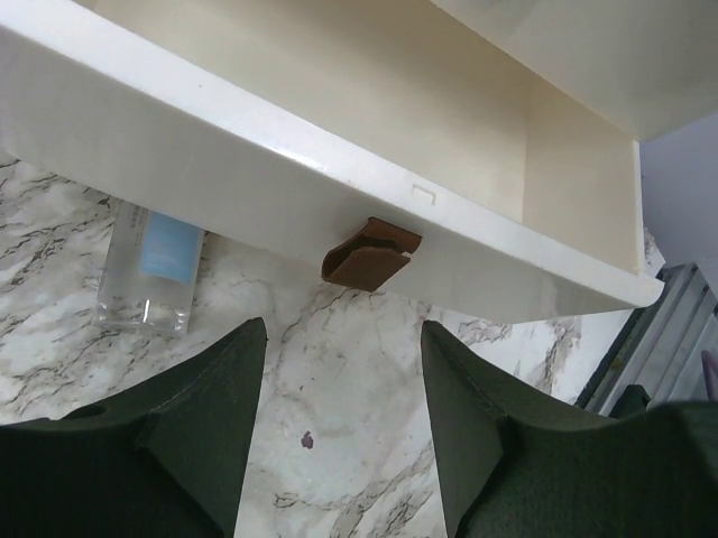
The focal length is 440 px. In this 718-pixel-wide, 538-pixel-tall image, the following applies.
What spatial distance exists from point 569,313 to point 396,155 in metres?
0.11

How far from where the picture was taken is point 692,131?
45.5cm

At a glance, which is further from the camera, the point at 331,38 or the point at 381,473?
the point at 381,473

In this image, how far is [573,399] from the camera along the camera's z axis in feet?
1.24

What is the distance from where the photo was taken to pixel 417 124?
23.1 cm

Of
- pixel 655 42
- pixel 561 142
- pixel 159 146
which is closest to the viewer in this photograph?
pixel 159 146

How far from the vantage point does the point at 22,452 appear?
45mm

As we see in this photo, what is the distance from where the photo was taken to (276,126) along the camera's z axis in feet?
0.38

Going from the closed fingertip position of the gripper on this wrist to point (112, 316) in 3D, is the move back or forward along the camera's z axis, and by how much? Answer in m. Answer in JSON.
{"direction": "forward", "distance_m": 0.045}

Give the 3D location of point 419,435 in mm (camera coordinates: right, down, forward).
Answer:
(38, 108, 293)

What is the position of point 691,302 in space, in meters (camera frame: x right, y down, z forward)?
(0.393, 0.033, 0.519)

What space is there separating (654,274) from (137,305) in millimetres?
523

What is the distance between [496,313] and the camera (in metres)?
0.22

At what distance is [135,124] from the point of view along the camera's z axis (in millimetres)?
114

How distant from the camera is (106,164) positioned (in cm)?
13.8

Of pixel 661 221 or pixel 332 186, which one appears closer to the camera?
pixel 332 186

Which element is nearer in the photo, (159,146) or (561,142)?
(159,146)

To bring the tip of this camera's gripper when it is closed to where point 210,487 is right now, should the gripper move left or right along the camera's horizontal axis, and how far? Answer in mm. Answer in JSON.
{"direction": "left", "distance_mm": 26}

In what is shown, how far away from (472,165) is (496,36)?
3.42 inches

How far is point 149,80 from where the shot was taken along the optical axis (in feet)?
0.33

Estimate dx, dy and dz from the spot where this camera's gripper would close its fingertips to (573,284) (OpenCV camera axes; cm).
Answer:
(8.8, -1.5, 1.9)

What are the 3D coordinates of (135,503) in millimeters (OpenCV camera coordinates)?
(-34, 34, 65)

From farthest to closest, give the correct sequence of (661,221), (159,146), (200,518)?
(661,221) → (159,146) → (200,518)

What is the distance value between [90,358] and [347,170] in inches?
6.66

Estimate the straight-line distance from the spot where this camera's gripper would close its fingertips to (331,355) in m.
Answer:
0.13

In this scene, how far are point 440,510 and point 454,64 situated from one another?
27.9cm

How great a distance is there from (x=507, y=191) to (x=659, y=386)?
33.5 centimetres
